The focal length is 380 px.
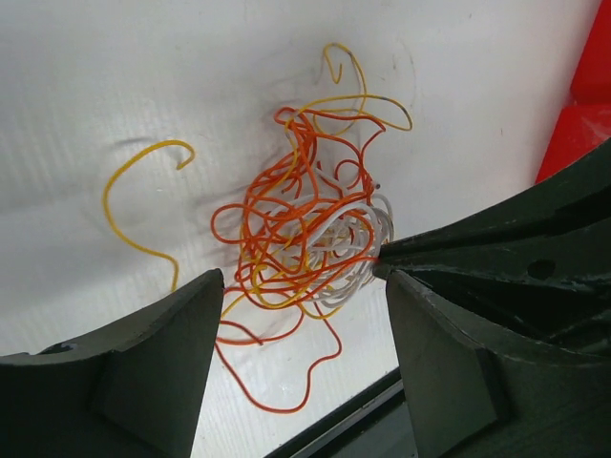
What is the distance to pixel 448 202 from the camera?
303 millimetres

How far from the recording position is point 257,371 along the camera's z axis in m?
0.232

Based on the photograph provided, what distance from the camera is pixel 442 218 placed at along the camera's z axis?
0.303m

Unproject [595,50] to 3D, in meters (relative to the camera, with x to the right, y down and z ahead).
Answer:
(0.281, -0.181, 0.363)

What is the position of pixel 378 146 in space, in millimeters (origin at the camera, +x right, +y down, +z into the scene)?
(47, -59, 248)

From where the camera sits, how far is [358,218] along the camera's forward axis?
182mm

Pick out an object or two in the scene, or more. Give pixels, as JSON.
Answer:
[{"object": "yellow-orange strand", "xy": [106, 202]}, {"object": "cables", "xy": [305, 225]}]

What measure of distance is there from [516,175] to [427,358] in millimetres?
318

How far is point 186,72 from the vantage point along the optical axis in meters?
0.172

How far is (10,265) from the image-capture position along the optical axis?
0.150 meters

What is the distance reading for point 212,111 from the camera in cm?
18.2

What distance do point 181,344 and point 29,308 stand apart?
10.1 centimetres

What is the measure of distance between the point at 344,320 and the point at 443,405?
0.586 feet

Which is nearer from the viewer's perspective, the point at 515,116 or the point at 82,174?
the point at 82,174

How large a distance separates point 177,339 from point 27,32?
0.131 m

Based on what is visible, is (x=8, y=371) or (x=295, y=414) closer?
(x=8, y=371)

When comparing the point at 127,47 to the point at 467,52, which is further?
the point at 467,52

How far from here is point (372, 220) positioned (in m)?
0.184
